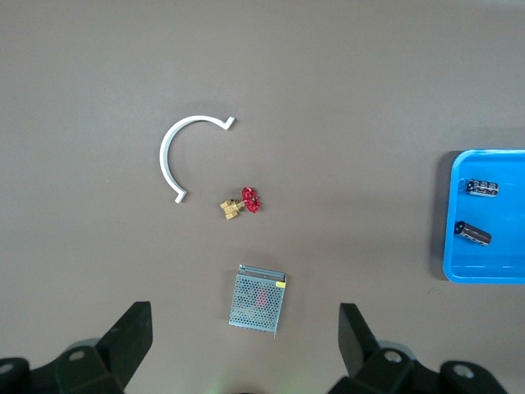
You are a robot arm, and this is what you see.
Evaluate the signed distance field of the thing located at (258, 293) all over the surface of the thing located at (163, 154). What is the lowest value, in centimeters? 18cm
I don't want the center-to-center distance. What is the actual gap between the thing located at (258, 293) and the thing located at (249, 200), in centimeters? 10cm
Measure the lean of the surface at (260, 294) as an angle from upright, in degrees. 85°
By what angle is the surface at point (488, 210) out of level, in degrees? 0°
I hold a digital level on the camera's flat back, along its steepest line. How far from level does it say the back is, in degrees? 8°
